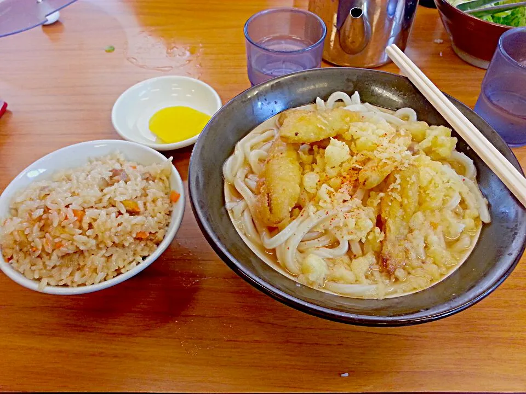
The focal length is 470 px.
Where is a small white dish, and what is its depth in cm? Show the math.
Pixel: (156, 100)
Endpoints: (112, 122), (213, 90)
Span in pixels = sqrt((213 - 112)^2 + (122 - 90)^2) = 106 px
Real span ≈ 9.9 cm
Distance from the camera = focal length * real span / span in pixels = 470 * 9.9 / 106 = 43.9 cm
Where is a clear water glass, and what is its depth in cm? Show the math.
Pixel: (282, 43)
Endpoints: (246, 58), (324, 24)
Span in pixels = sqrt((324 - 246)^2 + (58 - 24)^2) = 85 px
Real span ≈ 7.5 cm
Distance from the camera = focal length * real span / span in pixels = 470 * 7.5 / 85 = 41.5 cm
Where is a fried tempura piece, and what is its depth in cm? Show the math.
Pixel: (398, 216)
Endpoints: (389, 273), (410, 164)
Span in pixels = sqrt((410 - 389)^2 + (273 - 164)^2) = 111 px
Real span ≈ 6.9 cm
Distance from the camera = focal length * real span / span in pixels = 470 * 6.9 / 111 = 29.2 cm
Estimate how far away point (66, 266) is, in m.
0.299
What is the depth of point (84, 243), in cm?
29.8
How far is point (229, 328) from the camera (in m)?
0.300
